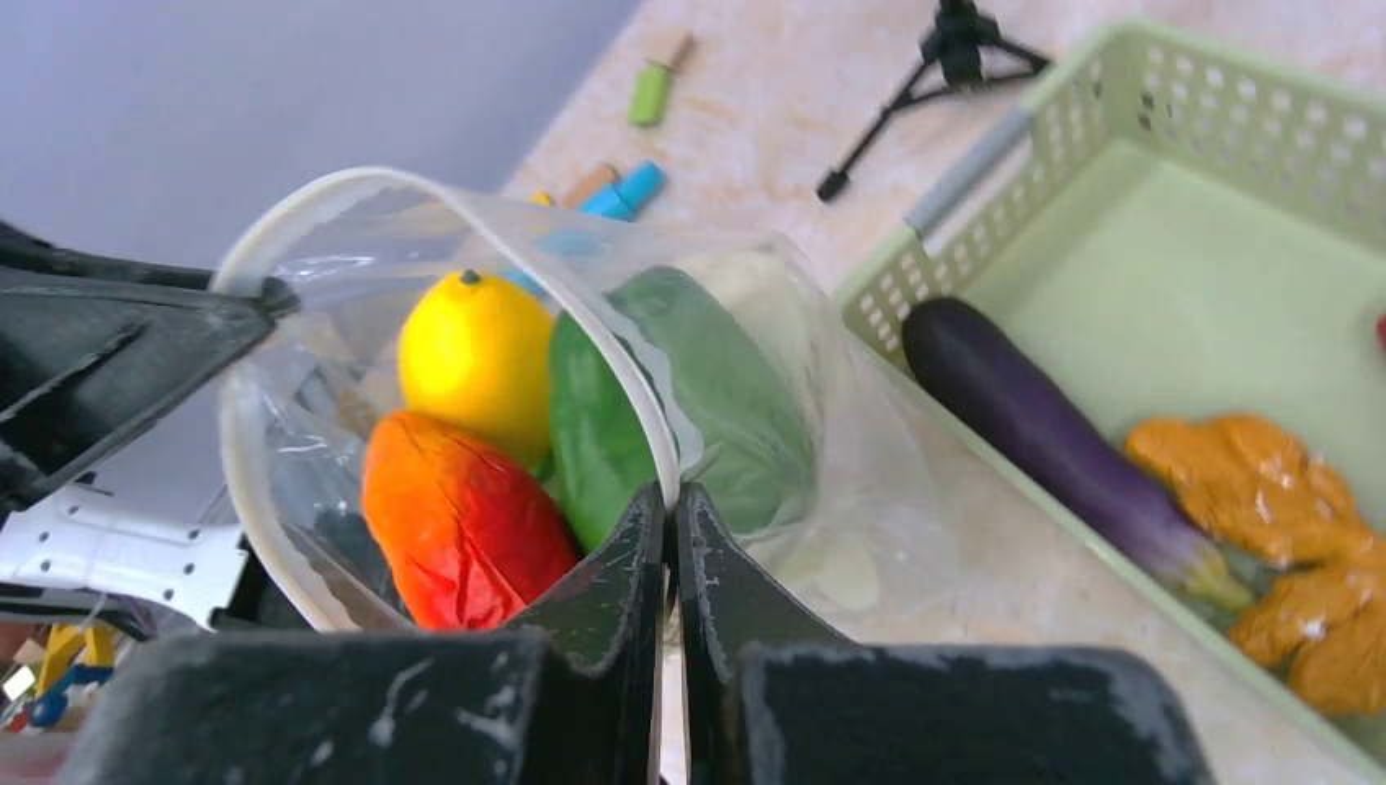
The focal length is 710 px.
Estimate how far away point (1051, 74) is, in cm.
34.8
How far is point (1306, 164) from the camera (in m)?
0.32
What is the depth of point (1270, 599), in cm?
28.6
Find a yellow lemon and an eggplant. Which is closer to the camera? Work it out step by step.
Yellow lemon: at (478, 327), depth ≈ 21.9 cm
Eggplant: at (970, 367), depth ≈ 35.4 cm
Comparison: 21.9 < 35.4
Closer: yellow lemon
